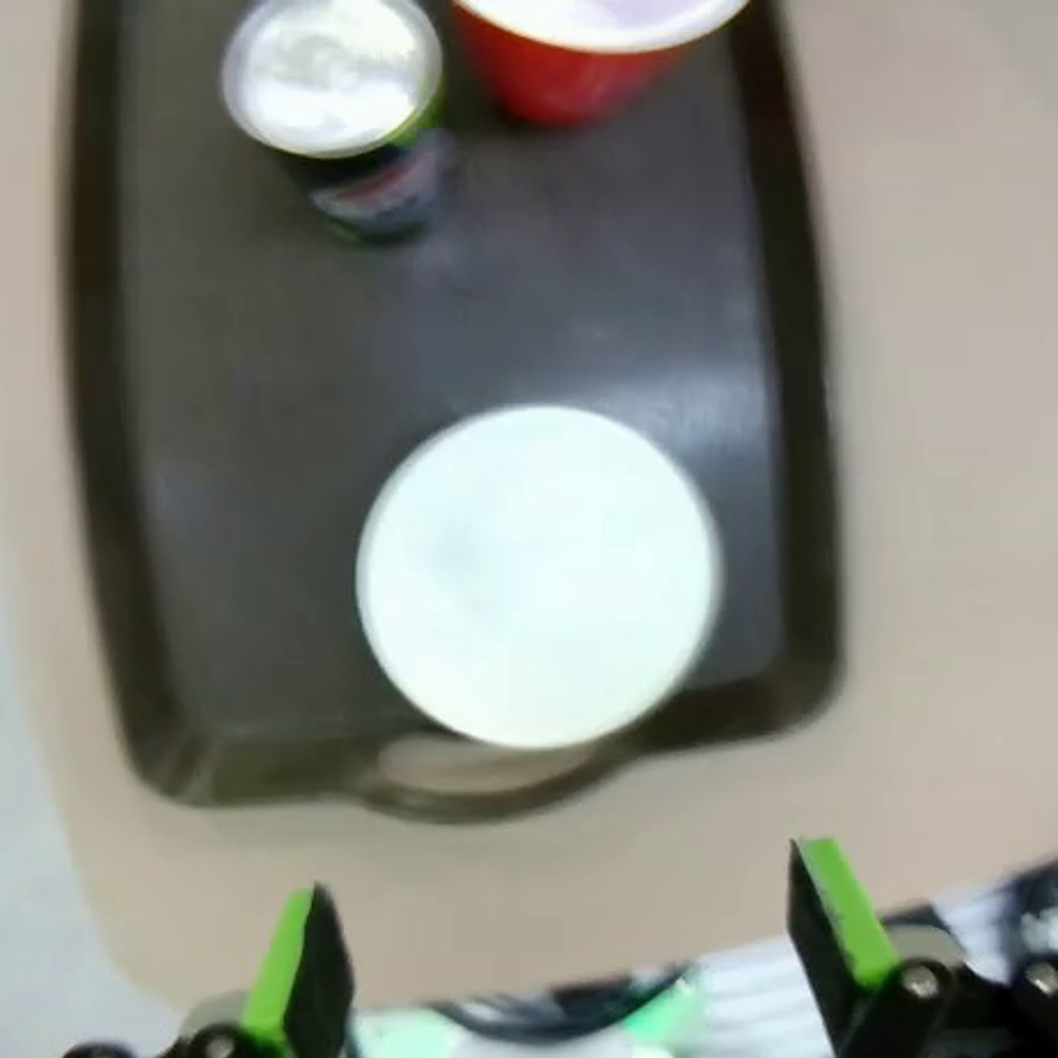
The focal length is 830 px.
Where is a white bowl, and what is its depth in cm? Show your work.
Location: (539, 575)
Edge pixels: (360, 616), (720, 576)
Apparent size = √((720 − 360)² + (616 − 576)²) = 362 px
True size ≈ 11.7 cm
Distance = focal length × true size ÷ apparent size = 830 × 11.7 ÷ 362 = 26.8 cm
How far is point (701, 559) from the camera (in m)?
0.261
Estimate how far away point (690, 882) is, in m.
0.369
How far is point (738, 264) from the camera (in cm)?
31.2
